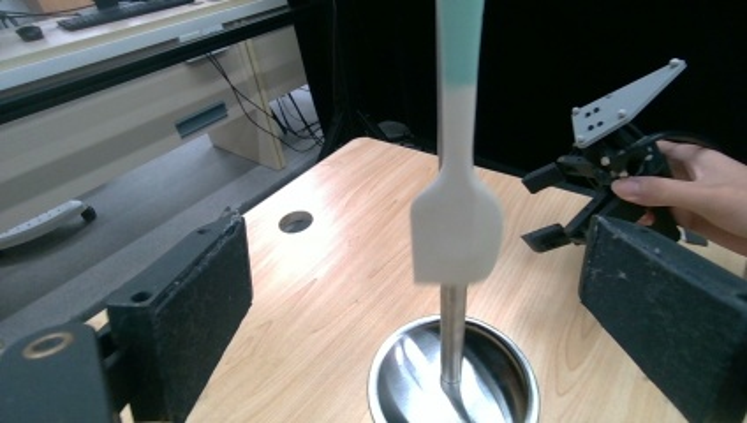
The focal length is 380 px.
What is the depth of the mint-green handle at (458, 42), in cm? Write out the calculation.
Physical span ~ 1.2 cm
Opposite edges: (439, 42), (480, 42)
Span in pixels = 480 - 439 = 41 px
Depth = focal length * physical span / span in pixels = 380 * 1.2 / 41 = 11.1 cm
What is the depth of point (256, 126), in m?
1.547
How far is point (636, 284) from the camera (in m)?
0.077
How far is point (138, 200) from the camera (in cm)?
170.7
